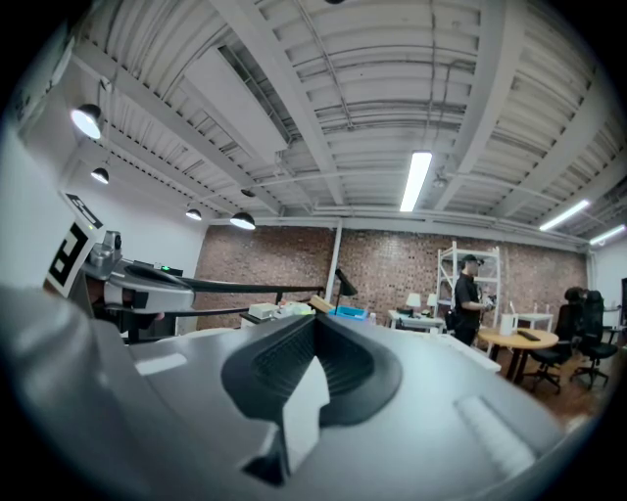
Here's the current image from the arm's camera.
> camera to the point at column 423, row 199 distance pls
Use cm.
247.8 cm
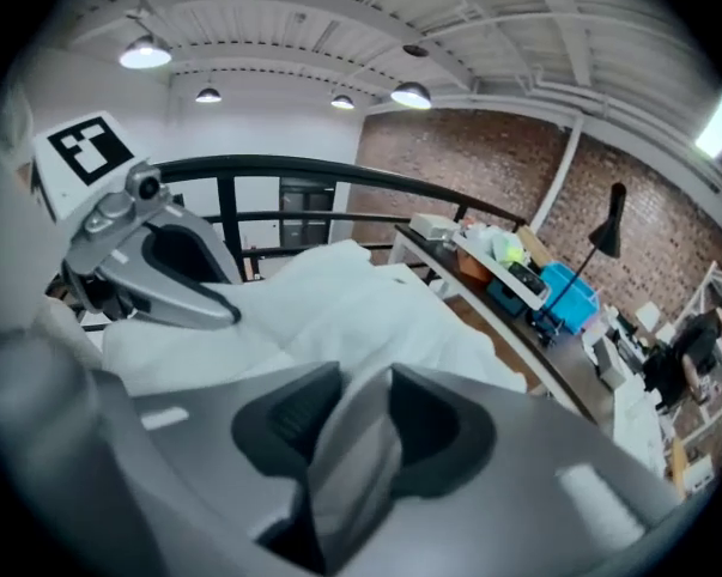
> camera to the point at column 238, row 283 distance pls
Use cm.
13.1 cm
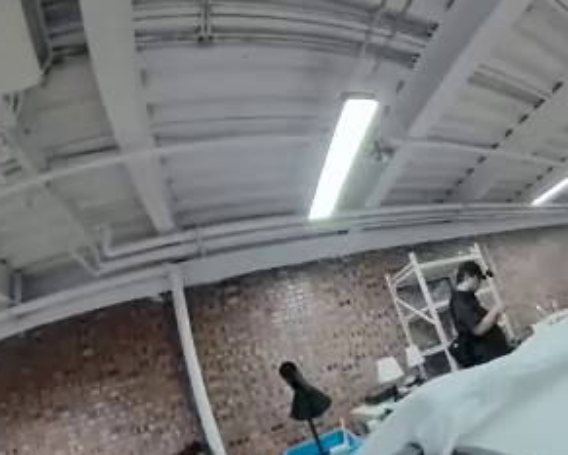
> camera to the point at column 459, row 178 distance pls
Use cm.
348.1 cm
